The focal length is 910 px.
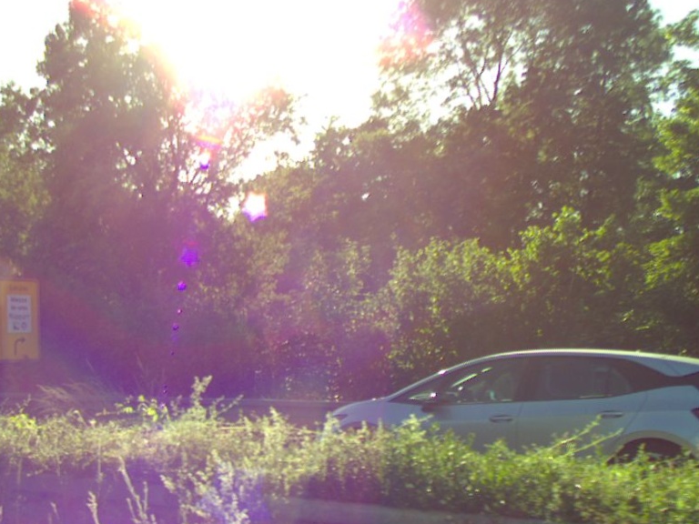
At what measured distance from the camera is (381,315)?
24620 millimetres

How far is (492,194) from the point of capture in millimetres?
42902

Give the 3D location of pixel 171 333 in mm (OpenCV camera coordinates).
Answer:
(-4365, 1682, 22077)

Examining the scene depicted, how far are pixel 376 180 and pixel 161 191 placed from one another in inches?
400

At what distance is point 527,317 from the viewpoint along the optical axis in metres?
18.9

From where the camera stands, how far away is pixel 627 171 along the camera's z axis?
43.3 metres

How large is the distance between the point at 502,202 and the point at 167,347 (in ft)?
70.9

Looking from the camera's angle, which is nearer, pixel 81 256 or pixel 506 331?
pixel 506 331

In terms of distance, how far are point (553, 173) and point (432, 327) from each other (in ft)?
69.5

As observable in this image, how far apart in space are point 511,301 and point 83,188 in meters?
15.0

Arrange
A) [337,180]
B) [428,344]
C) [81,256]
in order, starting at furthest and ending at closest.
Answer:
[337,180]
[81,256]
[428,344]

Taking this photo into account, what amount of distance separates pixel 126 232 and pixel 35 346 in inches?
482

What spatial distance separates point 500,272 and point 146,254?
1756 centimetres

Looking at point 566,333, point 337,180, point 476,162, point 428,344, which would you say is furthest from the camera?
point 337,180

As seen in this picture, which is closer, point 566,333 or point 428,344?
point 566,333

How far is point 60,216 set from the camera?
30.3 m

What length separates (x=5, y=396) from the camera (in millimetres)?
20562

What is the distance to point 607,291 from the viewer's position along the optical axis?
1872 centimetres

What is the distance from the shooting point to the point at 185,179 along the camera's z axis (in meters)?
41.0

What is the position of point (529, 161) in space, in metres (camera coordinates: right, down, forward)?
(7.31, -4.05, 41.66)

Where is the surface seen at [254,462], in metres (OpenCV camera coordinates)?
(-0.46, 0.96, 4.44)

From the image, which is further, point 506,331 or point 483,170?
point 483,170

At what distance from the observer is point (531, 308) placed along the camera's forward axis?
18.9 m
